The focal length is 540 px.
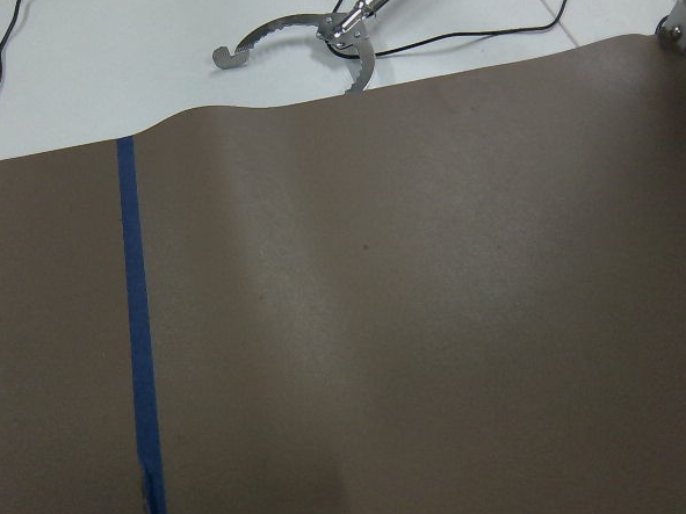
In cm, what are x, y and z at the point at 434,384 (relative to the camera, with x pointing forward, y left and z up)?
(25.0, -4.2, -5.9)

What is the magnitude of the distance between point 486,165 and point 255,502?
0.723ft

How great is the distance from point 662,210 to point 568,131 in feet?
0.235

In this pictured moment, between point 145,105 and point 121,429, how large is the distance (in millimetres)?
349

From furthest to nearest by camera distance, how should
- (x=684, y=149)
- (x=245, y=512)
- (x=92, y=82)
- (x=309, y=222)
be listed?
(x=92, y=82) > (x=684, y=149) > (x=309, y=222) > (x=245, y=512)

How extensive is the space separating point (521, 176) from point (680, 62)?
0.508ft

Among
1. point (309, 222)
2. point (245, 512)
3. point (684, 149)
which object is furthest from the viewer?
point (684, 149)

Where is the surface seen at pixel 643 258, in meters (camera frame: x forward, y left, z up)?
(0.286, -0.158, -0.001)

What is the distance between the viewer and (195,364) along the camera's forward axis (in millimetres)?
254

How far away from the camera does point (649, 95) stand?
1.149 ft

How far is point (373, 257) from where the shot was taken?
0.286 meters

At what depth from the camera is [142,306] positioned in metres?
0.270

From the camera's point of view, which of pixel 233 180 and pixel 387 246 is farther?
pixel 233 180

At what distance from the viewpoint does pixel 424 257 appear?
286mm

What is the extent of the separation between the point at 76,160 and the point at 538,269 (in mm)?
272

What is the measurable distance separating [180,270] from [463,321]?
14.7 centimetres

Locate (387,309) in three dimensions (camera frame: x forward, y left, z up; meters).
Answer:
(0.270, -0.022, -0.026)

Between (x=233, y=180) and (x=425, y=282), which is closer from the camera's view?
(x=425, y=282)

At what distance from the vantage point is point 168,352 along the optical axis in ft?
0.844

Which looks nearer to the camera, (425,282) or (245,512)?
(245,512)

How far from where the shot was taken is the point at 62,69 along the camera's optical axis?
0.524 metres

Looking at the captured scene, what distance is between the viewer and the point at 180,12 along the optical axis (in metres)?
0.571

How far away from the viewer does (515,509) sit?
0.725 feet
